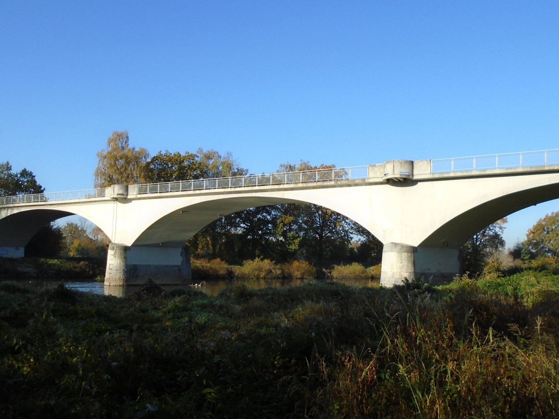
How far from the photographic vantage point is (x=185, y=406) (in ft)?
12.8

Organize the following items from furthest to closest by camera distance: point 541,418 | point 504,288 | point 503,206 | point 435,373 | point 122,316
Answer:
point 503,206 > point 504,288 > point 122,316 > point 435,373 > point 541,418

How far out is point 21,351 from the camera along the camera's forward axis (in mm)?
5407

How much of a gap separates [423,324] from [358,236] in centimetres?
4892

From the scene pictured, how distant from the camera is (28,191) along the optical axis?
58383 millimetres

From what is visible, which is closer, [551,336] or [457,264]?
[551,336]

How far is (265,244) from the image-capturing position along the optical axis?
52.9 metres

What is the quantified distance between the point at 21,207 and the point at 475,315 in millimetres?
42085

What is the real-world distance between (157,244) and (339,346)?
35053 millimetres

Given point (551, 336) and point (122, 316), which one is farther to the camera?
point (122, 316)

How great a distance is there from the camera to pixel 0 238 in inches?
1892

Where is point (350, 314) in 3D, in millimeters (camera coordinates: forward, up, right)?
(6463, -1216, 819)

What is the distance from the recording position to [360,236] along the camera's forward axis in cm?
5356

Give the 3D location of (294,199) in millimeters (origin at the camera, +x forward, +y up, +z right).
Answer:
(29749, 510, 779)

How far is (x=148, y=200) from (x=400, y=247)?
17317 mm

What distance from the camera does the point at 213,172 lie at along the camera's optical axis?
52956 millimetres

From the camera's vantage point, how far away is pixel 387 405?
3.82 meters

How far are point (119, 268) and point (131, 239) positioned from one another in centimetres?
210

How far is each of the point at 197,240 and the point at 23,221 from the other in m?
15.5

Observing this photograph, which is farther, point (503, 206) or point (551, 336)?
point (503, 206)

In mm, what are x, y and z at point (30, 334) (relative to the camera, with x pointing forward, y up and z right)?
(6144, -1413, -2819)

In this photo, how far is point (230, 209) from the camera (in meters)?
35.8

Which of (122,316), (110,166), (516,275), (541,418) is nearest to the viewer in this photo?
(541,418)
